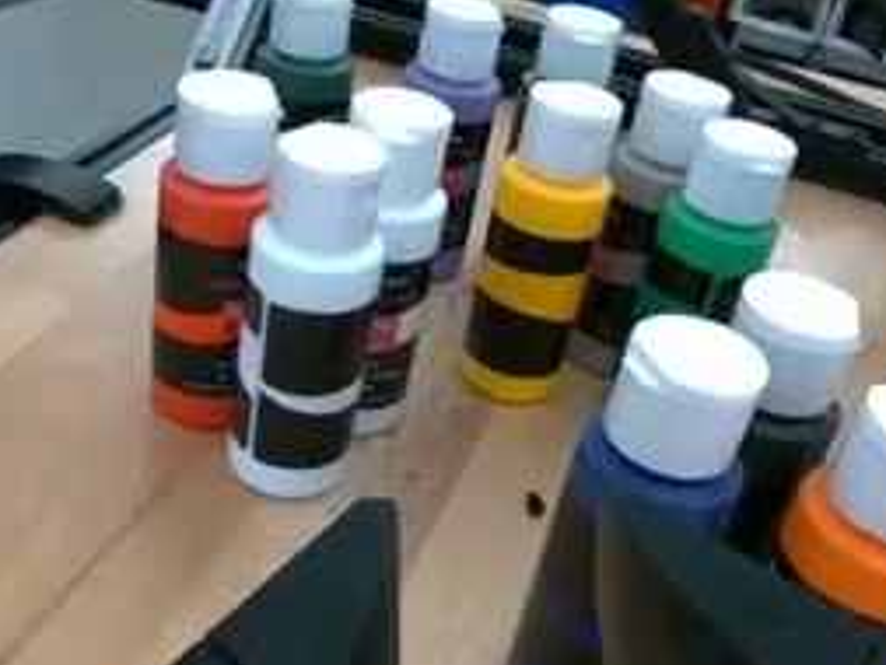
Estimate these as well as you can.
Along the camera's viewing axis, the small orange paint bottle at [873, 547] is 8.3 in out.
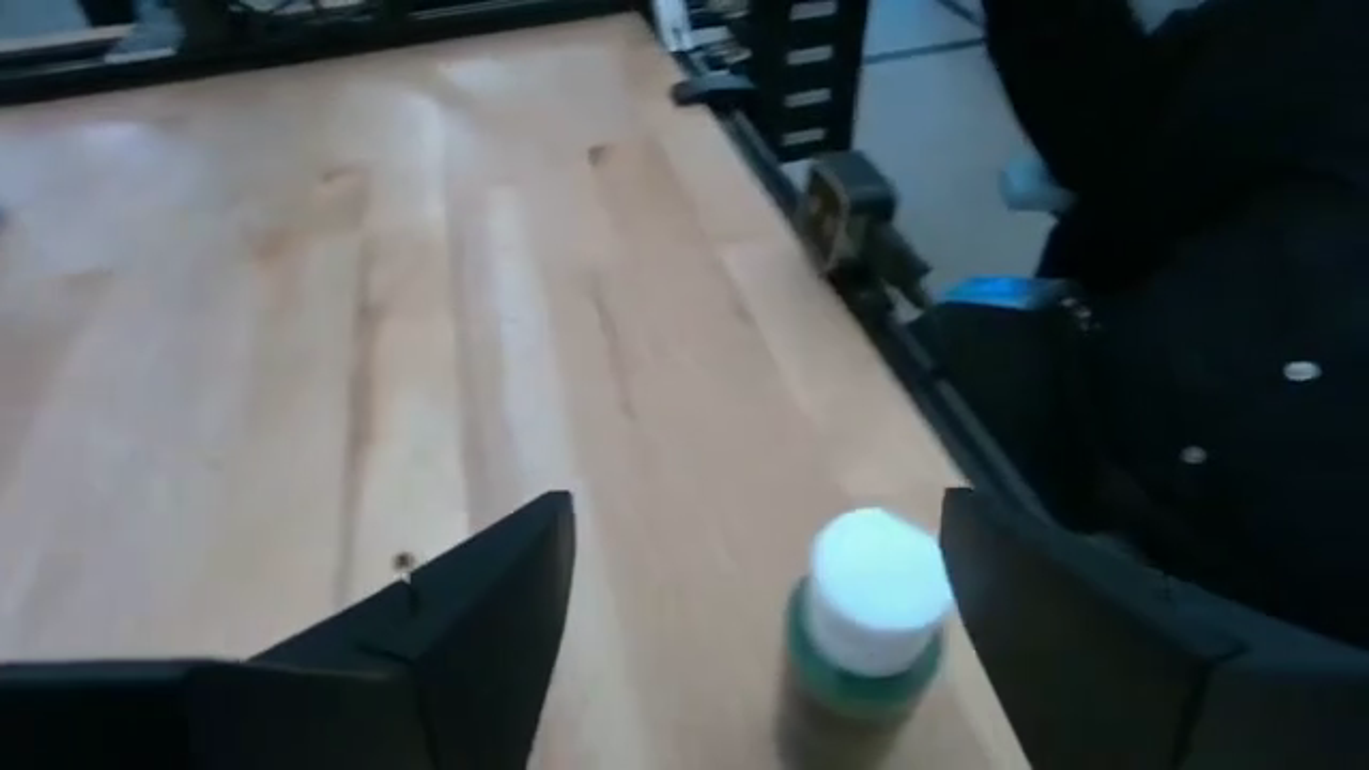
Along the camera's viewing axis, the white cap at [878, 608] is 4.9 in out.
